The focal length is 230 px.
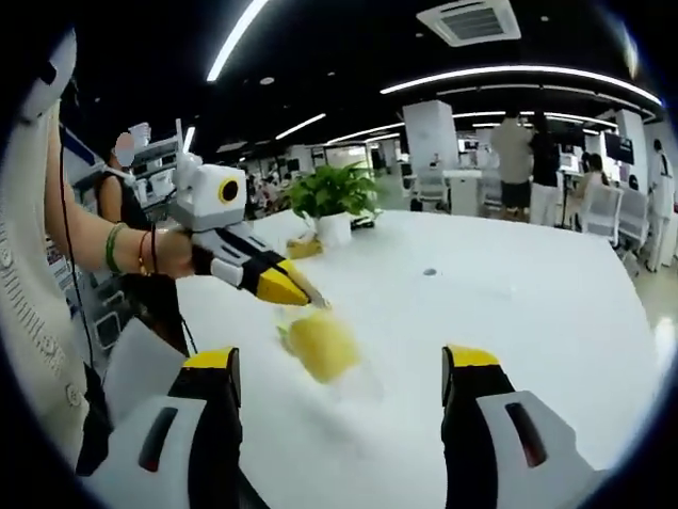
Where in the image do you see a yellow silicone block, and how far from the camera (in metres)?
(321, 345), 0.193 metres

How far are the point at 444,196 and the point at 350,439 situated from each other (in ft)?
11.126

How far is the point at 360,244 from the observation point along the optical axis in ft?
2.888

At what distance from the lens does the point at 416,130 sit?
4.689 meters

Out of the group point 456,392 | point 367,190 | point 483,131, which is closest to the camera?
point 456,392

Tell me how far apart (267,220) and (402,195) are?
12.220 feet

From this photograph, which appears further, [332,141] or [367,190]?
[332,141]

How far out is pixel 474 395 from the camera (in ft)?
0.189

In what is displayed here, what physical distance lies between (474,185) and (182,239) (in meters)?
3.229

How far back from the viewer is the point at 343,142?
5292 mm

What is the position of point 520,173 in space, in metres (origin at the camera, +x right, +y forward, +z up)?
(1.979, 1.736, 0.876)

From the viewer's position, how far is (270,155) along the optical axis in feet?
17.476

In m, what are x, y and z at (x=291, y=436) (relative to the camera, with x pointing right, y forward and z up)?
(-0.066, 0.232, -0.254)

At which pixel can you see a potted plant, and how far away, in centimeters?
(334,204), 82.1 centimeters

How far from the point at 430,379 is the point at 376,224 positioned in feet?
2.887

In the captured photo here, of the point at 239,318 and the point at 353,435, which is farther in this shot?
the point at 239,318

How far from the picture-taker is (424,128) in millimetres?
4568

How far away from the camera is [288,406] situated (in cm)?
28.6

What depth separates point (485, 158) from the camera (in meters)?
4.177
